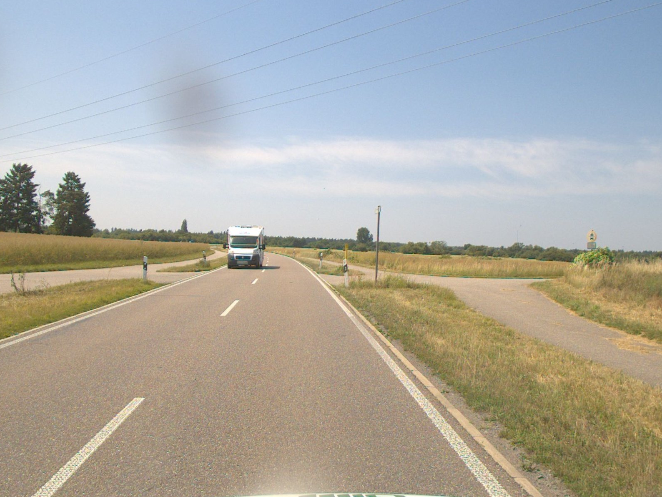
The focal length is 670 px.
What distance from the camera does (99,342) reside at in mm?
10506

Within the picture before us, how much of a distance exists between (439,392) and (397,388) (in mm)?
452

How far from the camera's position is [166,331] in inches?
461

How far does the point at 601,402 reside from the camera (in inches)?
270

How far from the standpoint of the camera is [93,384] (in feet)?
24.0

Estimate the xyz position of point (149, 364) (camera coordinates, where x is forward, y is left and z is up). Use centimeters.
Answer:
(854, 232, -141)

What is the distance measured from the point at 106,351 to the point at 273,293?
1198 centimetres

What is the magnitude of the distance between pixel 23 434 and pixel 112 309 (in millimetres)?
10581

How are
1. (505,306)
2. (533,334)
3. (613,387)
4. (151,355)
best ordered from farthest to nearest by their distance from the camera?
(505,306)
(533,334)
(151,355)
(613,387)

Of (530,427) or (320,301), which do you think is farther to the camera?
(320,301)

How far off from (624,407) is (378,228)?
61.8 ft

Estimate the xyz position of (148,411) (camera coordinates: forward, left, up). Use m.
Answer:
(6.09, 1.66, -1.41)

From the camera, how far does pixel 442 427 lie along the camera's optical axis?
5.84m

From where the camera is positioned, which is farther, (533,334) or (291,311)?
(291,311)

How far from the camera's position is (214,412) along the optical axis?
20.1 ft

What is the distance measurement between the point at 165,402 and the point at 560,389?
417 cm

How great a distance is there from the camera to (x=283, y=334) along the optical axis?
1163cm

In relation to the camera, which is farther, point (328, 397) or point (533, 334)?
point (533, 334)

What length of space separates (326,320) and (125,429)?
8.66 meters

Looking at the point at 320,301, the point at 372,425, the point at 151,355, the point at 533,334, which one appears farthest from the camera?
the point at 320,301

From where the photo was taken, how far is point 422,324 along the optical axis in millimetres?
14084

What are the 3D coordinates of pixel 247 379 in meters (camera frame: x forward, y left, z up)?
(7.71, 0.95, -1.43)

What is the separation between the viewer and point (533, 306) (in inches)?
777
